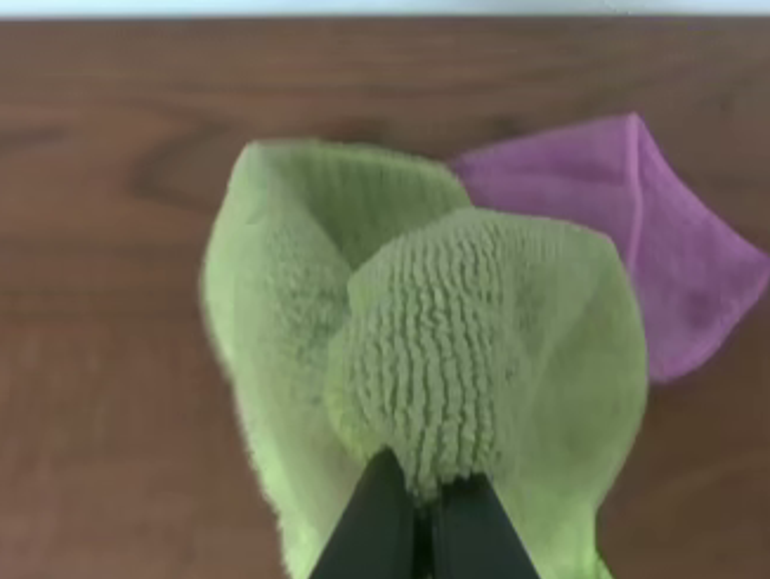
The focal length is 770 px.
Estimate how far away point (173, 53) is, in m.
0.374
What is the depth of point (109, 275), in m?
0.321
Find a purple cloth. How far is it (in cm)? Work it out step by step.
Position in the image: (584, 173)
Opposite edges: (532, 135), (729, 332)
Size in the image = sqrt((729 - 532)^2 + (332 - 135)^2) = 279 px
Real size: about 11.7 cm
Depth = focal length * real size / size in the image = 770 * 11.7 / 279 = 32.3 cm
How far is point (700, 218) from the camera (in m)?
0.338
